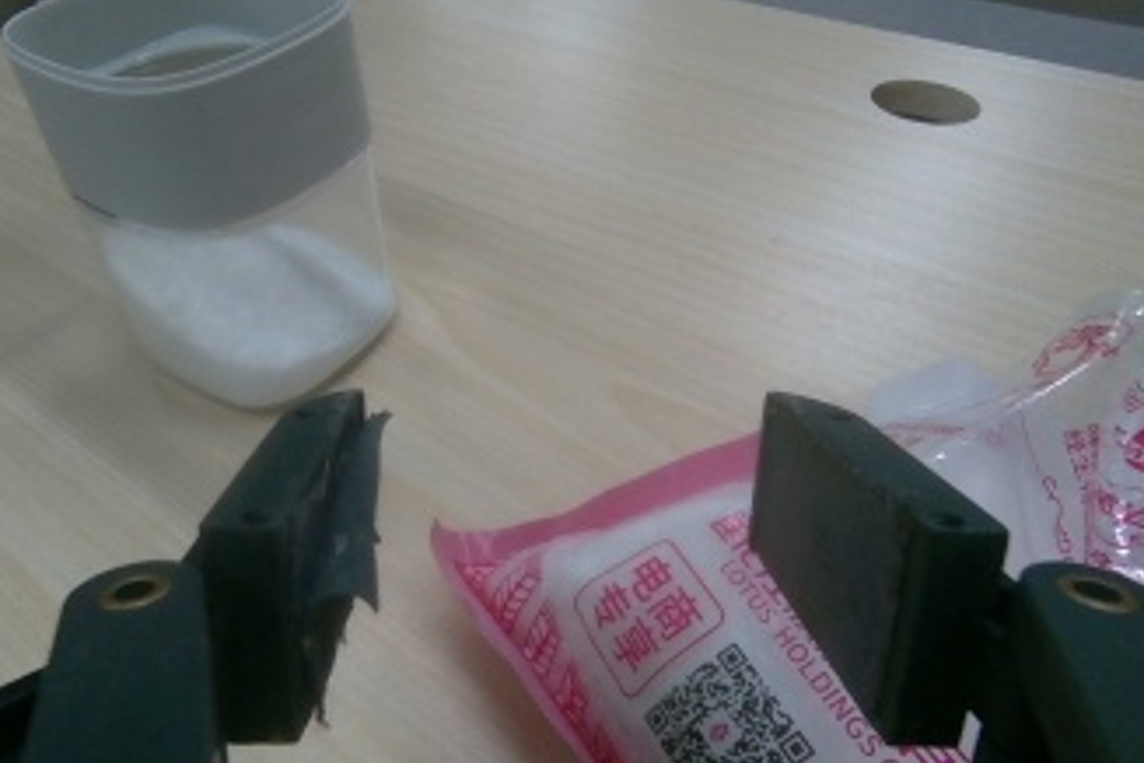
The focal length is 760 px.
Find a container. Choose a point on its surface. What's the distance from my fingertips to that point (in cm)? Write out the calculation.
Where the fingertips would meet: pixel (552, 436), depth ~ 11.2 cm
Container: pixel (145, 33), depth ~ 21.1 cm
Forward = object depth - fingertip depth = 21.1 - 11.2 = 9.9 cm
Right of the fingertips ~ -10.6 cm
Down from the fingertips ~ -10.7 cm
Distance = sqrt(forward**2 + right**2 + down**2) = sqrt(9.9**2 + (-10.6)**2 + (-10.7)**2) = 18.0 cm
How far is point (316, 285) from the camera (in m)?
0.219
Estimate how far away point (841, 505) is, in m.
0.080
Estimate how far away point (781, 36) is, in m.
0.433
